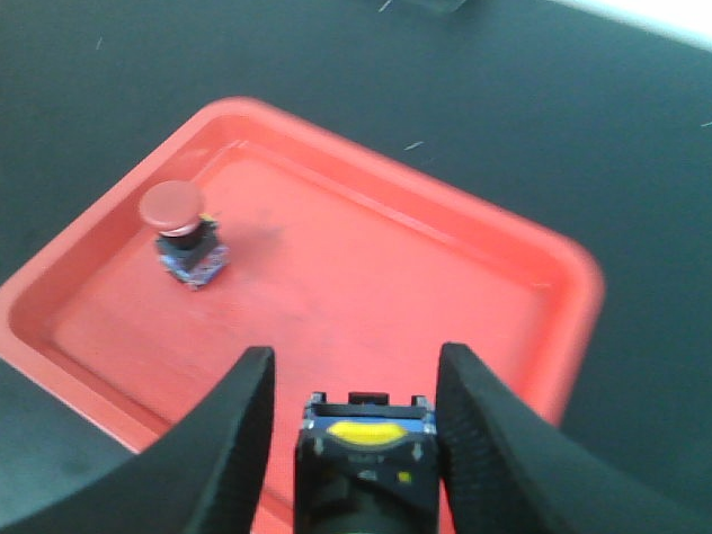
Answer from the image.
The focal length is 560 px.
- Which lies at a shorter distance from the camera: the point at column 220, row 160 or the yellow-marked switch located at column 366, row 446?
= yellow-marked switch located at column 366, row 446
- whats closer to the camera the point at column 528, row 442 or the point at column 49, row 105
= point at column 528, row 442
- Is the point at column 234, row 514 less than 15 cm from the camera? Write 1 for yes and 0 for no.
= 1
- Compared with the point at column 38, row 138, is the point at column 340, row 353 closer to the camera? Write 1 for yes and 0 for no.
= 1
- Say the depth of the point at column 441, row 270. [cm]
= 41.4
